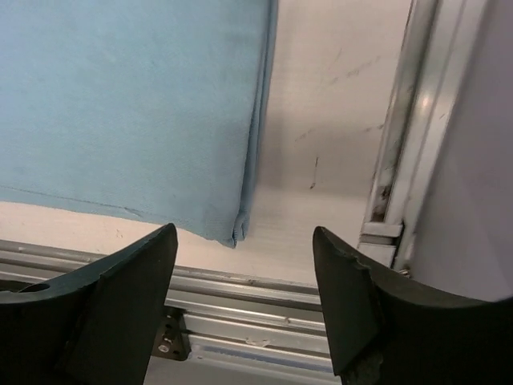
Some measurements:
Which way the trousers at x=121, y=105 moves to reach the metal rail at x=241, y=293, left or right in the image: right.
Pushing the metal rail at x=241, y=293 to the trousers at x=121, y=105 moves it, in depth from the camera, closer
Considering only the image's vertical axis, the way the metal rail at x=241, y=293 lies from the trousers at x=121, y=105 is down.
